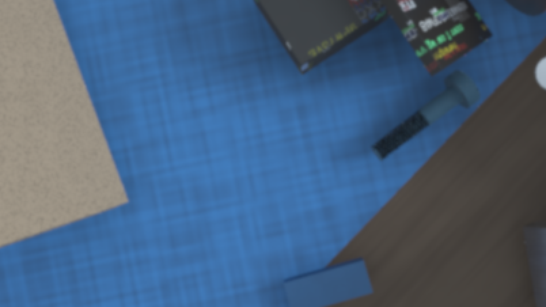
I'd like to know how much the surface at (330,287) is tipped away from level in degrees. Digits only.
0
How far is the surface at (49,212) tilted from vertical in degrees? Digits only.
31
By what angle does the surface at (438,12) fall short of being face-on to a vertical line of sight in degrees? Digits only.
44
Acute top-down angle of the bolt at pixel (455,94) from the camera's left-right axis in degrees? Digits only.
37
